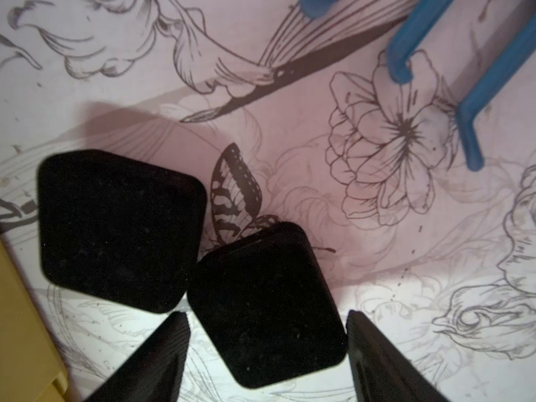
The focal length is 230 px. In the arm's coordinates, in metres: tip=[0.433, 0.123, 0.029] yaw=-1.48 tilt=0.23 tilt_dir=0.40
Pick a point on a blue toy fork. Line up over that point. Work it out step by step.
Blue toy fork: pixel (496, 82)
Where the gripper would land: (267, 326)
Offset right in the picture: about 0.077 m
Offset up in the picture: about 0.089 m
Picture right, in the arm's axes = (cos(yaw), sin(yaw)) = (cos(-1.48), sin(-1.48)) = (0.091, -0.996)
Picture up, in the arm's axes = (-sin(yaw), cos(yaw)) = (0.996, 0.091)
Move = offset right * picture right + offset up * picture up = 0.077 * (0.091, -0.996) + 0.089 * (0.996, 0.091) = (0.096, -0.069) m
Goal = tip + move = (0.433, 0.123) + (0.096, -0.069) = (0.529, 0.054) m
Length of the move = sqrt(0.096^2 + (-0.069)^2) = 0.118 m
Lined up to begin with (within 0.02 m)? 0.118 >= 0.02, so no
